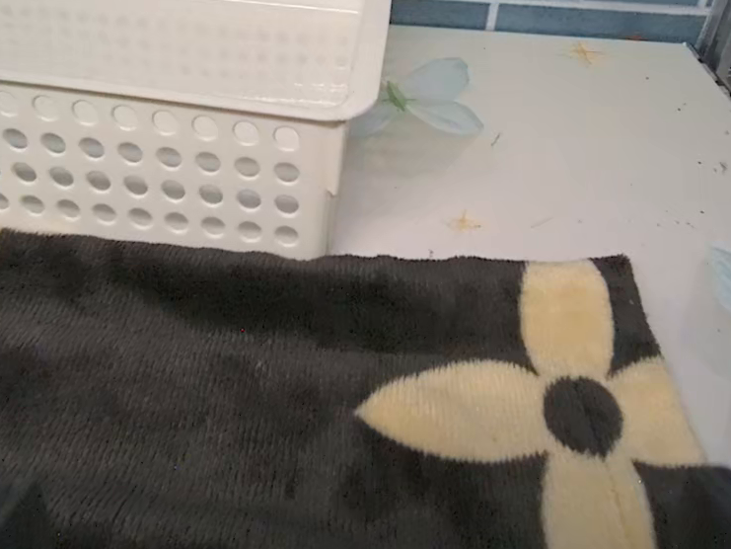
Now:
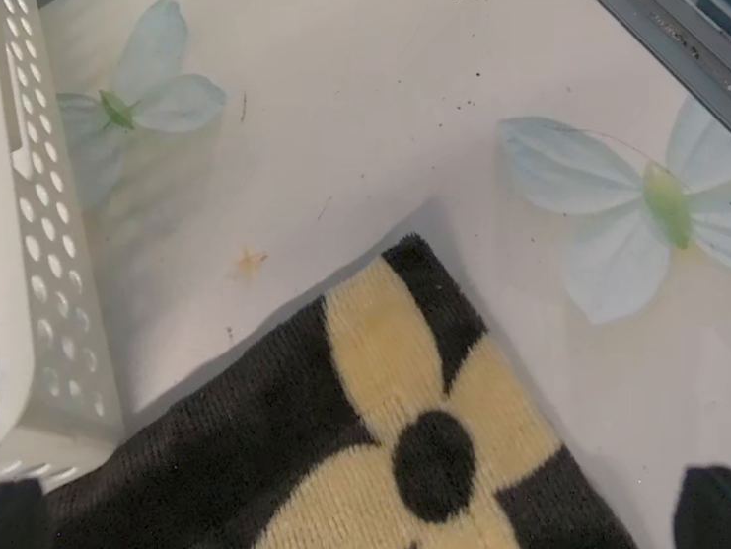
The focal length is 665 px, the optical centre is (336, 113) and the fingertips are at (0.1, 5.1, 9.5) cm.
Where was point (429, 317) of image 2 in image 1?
[615, 316]
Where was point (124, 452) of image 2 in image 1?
[331, 260]
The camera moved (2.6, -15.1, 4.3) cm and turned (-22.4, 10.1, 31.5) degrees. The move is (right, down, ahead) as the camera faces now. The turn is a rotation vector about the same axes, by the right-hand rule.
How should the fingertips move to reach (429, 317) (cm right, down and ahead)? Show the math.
In image 1: (615, 316)
Lens distortion: small
Without the rotation = (615, 316) rotated by (22.4, -10.1, -31.5) degrees = (481, -76)
Parallax in y = -76 − 317 = -393 px
Pixels from centre = -76 − 113 = -189 px
Depth = (focal length × move down − pixels from centre × move ahead) / parallax = (665 × (-15.1) − (-189) × 4.3) / (-393) = (-10041.5 − (-812.7)) / (-393) = -9228.8 / (-393) = 23.5 cm
Right of the camera ≈ 3.3 cm
Down from the camera ≈ 6.7 cm
From the fingertips = (right, down, depth) − fingertips = (3.3, 6.7, 23.5) − (0.1, 5.1, 9.5) = (3.2, 1.6, 14.0) cm
Between the fingers? no
